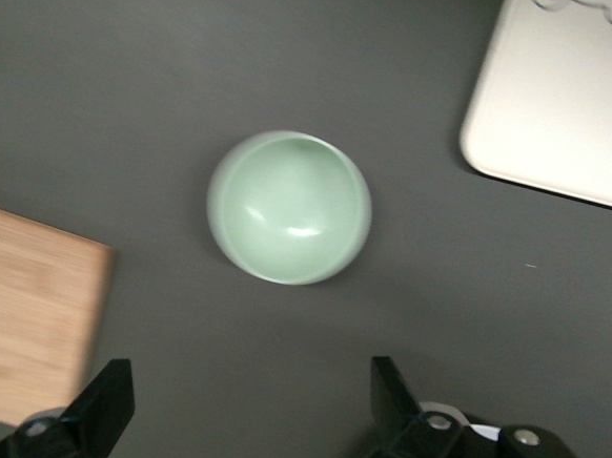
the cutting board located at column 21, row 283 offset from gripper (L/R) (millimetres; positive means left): 262
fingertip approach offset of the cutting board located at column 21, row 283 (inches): 10.3
